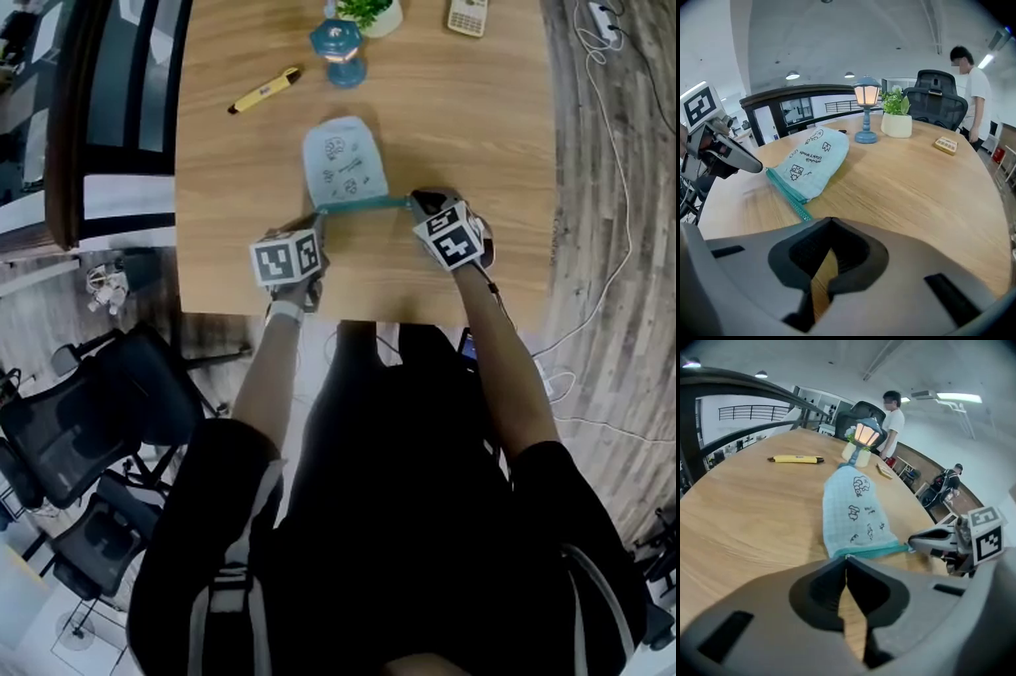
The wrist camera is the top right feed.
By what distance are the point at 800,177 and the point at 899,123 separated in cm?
34.3

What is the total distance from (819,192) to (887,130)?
326mm

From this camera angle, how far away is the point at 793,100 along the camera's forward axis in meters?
0.47

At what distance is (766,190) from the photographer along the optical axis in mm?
144

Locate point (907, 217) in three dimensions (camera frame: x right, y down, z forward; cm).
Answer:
(7.5, 6.0, 10.9)

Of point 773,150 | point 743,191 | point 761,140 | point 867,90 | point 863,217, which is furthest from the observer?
point 761,140

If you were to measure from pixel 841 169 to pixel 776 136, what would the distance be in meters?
0.55

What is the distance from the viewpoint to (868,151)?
0.25 meters

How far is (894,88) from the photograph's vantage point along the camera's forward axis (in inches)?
11.64

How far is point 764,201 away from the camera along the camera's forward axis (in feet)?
0.41

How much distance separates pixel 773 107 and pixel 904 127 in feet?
2.10

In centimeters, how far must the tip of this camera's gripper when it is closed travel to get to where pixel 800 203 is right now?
4.7

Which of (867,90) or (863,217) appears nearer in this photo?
(863,217)

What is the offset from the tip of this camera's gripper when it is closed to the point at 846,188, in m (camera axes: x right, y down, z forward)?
(0.019, -0.022, 0.047)

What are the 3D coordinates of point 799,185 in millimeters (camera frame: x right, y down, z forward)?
(-77, 29, 146)

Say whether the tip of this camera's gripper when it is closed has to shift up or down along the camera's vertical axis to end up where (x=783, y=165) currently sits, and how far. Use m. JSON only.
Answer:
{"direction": "up", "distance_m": 0.059}

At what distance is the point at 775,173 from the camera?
168 mm

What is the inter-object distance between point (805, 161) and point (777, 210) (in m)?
0.10

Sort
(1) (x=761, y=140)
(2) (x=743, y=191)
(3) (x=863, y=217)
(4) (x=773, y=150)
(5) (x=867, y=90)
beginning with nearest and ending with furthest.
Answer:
(3) (x=863, y=217), (2) (x=743, y=191), (5) (x=867, y=90), (4) (x=773, y=150), (1) (x=761, y=140)

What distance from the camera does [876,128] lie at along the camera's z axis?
0.43m

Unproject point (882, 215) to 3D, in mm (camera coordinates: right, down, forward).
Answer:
(43, 58, 113)

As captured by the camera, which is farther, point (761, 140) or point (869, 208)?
point (761, 140)

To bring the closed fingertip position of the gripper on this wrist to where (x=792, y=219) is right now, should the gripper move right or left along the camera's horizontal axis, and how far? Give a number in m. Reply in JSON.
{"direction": "left", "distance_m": 0.050}

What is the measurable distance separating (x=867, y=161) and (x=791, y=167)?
0.511ft

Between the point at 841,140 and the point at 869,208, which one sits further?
the point at 841,140

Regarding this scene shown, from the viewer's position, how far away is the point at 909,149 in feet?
0.85

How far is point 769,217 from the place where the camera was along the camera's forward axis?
0.11 meters
